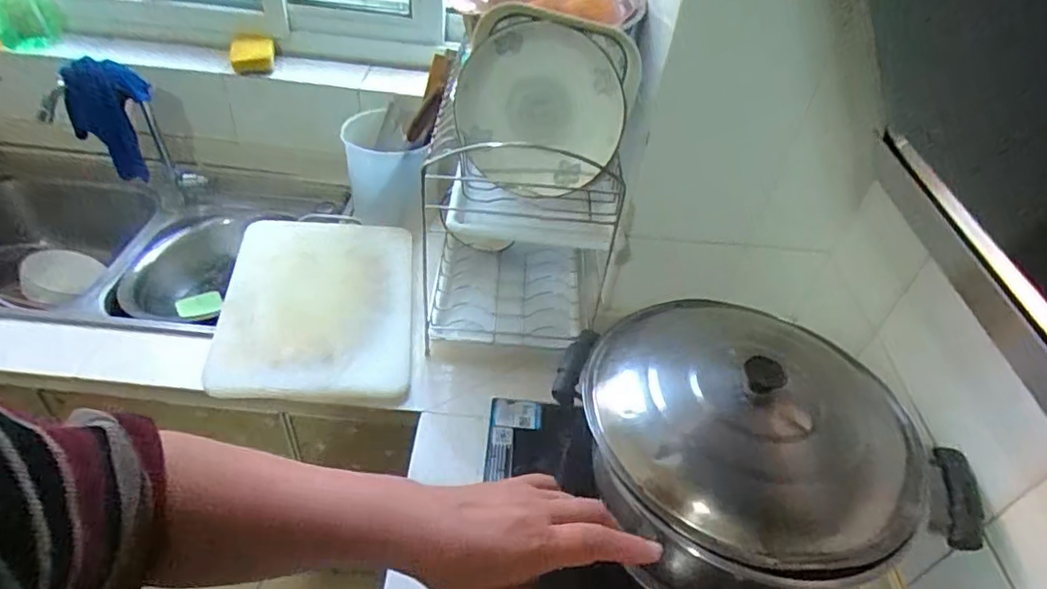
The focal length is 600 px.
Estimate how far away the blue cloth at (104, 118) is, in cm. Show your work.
Edge pixels: (119, 63), (120, 177)
Real size: about 19.8 cm
Size in the image = sqrt((120 - 119)^2 + (177 - 63)^2) = 114 px
Distance = focal length * real size / size in the image = 600 * 19.8 / 114 = 104.2 cm
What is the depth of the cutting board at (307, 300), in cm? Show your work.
Edge pixels: (206, 356), (411, 355)
Real size: about 31.0 cm
Size in the image = sqrt((411 - 206)^2 + (356 - 355)^2) = 205 px
Distance = focal length * real size / size in the image = 600 * 31.0 / 205 = 90.7 cm
